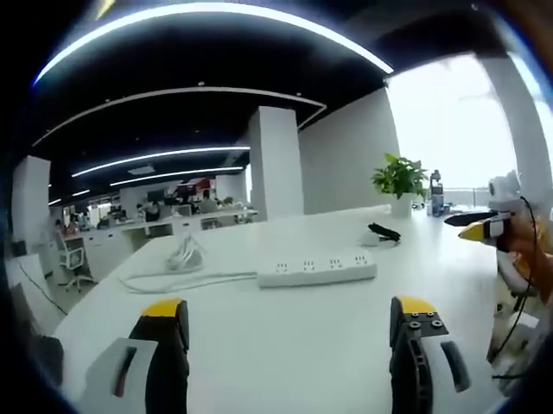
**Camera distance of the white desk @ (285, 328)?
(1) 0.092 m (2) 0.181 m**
(2) 0.181 m

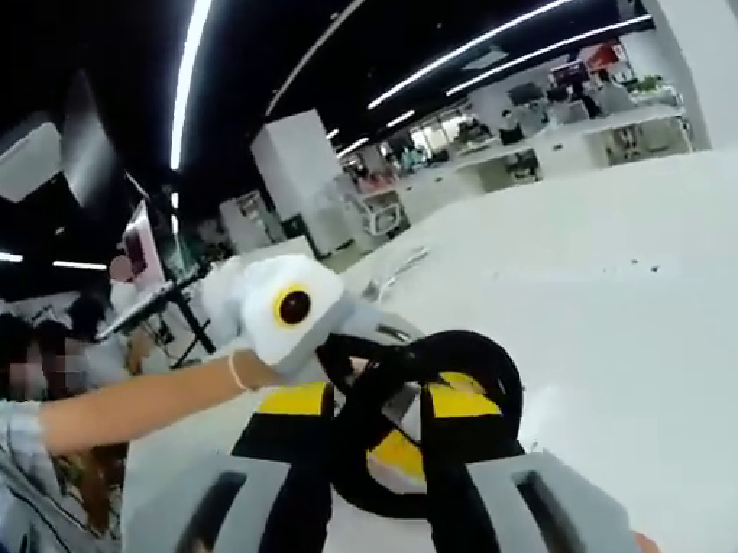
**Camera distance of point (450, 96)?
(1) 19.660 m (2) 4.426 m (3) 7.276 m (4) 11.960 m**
(2) 4.426 m

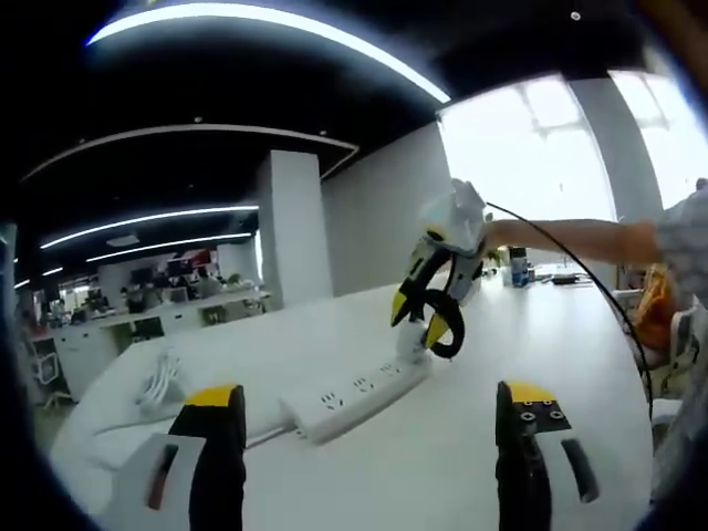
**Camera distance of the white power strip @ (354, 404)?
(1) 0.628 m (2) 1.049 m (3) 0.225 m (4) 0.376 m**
(3) 0.225 m

